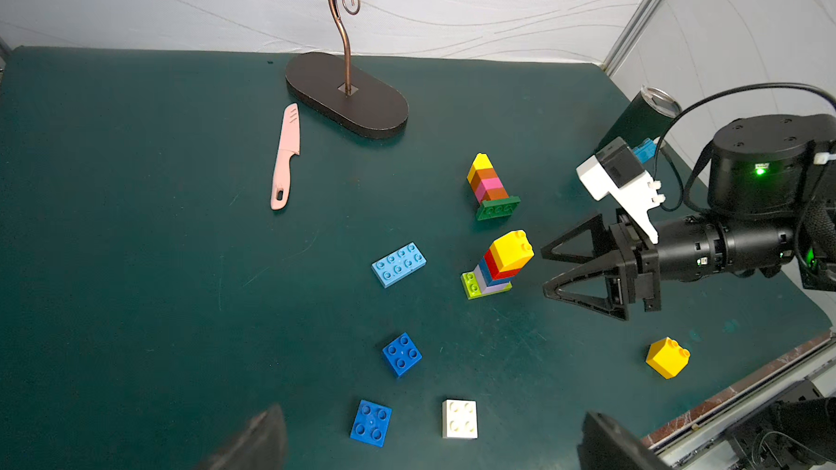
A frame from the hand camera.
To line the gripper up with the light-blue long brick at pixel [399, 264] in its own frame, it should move 1.7 inches left and 4.0 inches down.
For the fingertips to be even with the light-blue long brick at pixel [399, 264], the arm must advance 11.2 inches.
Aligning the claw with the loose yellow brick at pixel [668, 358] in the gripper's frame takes 11.8 inches right and 7.9 inches down.
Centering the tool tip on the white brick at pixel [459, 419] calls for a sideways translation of 1.1 inches right.
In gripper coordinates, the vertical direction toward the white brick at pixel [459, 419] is down.
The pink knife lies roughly 17.6 inches from the fingertips.
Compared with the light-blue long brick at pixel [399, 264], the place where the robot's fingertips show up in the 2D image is lower.
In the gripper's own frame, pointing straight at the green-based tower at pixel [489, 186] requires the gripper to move down.
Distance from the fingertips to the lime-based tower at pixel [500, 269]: 10.5 inches.
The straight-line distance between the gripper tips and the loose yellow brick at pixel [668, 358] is 17.0 inches.
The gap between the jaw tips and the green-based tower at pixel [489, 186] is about 15.7 inches.
